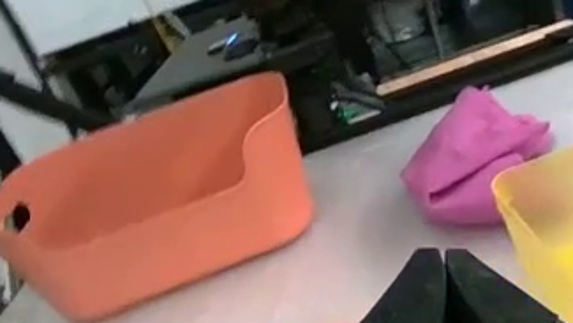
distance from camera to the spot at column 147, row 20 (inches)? 127.9 in.
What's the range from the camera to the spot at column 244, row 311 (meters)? 0.455 m.
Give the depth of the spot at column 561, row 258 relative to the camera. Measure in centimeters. 35.8 cm.
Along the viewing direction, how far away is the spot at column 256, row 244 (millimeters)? 506 mm.
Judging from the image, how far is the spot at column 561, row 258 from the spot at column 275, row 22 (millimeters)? 411 mm.
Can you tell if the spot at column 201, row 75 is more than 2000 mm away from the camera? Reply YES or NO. NO.
